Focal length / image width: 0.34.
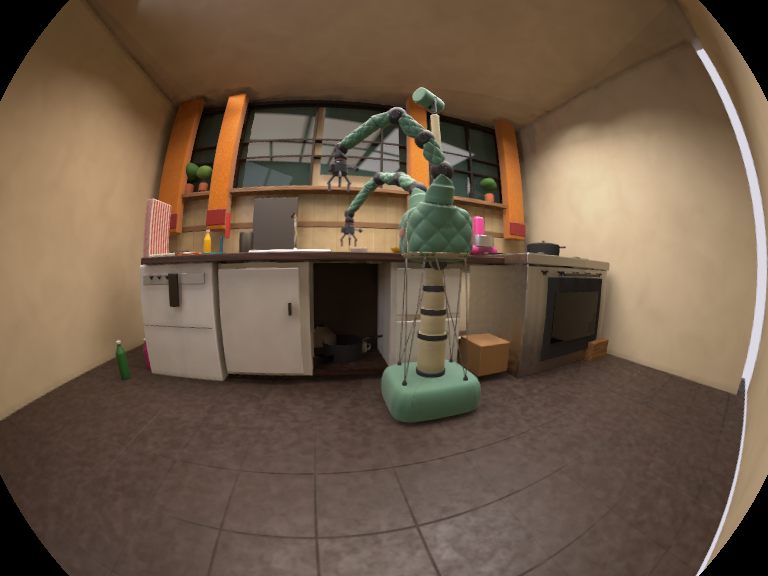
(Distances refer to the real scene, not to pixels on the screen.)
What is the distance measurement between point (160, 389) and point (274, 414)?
3.025 ft

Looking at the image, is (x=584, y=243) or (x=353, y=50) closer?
(x=353, y=50)

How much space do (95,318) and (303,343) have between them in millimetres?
2042

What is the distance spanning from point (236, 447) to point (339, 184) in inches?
53.39

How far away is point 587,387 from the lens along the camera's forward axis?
1342mm

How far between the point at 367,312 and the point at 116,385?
219.1 cm

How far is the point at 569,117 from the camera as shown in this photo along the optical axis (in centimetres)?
206.2

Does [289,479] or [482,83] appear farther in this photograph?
[482,83]

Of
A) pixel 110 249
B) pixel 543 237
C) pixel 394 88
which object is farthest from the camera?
pixel 543 237

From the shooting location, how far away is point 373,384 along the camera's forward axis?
1699 mm

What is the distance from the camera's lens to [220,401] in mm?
1249

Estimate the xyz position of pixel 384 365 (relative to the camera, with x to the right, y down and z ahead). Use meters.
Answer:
(0.004, 0.569, 1.832)

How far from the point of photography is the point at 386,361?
1.899m

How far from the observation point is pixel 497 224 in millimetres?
3095

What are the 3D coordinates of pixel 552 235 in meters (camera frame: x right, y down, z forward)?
(2.124, -0.662, 2.719)

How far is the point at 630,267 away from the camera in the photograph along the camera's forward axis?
165.5 centimetres

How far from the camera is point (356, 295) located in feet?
7.099

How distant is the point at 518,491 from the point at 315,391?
130.9 centimetres

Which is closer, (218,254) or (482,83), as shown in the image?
(218,254)

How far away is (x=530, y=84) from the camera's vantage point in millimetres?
1925

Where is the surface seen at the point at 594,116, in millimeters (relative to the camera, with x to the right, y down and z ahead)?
(2336, -1903, 1709)

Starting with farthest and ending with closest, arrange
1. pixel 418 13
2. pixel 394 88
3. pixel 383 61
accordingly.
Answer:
pixel 394 88
pixel 383 61
pixel 418 13

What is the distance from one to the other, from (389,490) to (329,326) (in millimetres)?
1531
